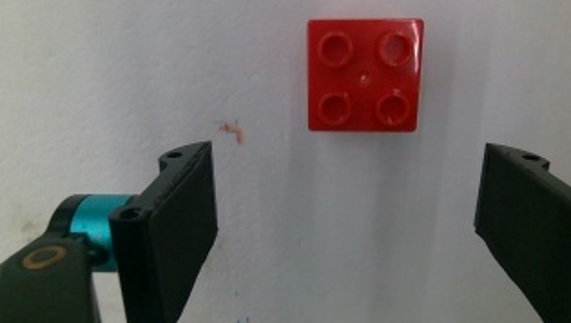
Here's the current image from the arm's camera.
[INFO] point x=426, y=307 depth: 18 centimeters
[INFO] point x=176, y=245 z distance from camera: 8 centimeters
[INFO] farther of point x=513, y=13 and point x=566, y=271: point x=513, y=13
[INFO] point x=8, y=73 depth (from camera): 17 centimeters
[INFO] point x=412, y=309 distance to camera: 18 centimeters
